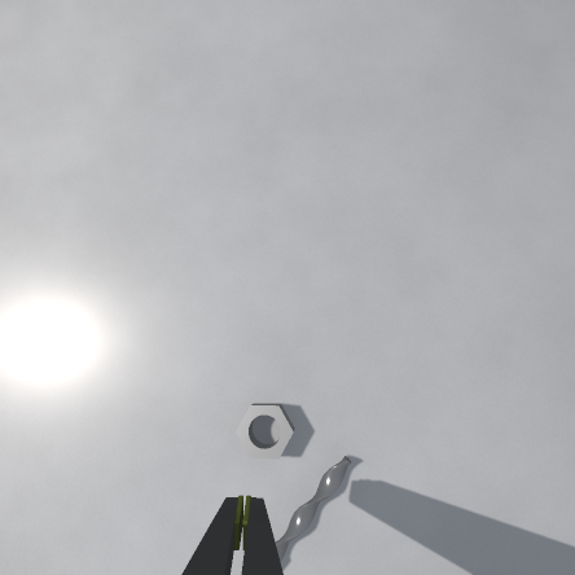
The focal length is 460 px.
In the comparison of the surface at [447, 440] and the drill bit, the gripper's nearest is the drill bit.
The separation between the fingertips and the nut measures 0.041 m.
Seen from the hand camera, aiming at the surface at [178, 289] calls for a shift up.
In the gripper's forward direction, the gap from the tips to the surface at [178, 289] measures 0.065 m.
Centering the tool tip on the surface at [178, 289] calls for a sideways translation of 0.034 m left.
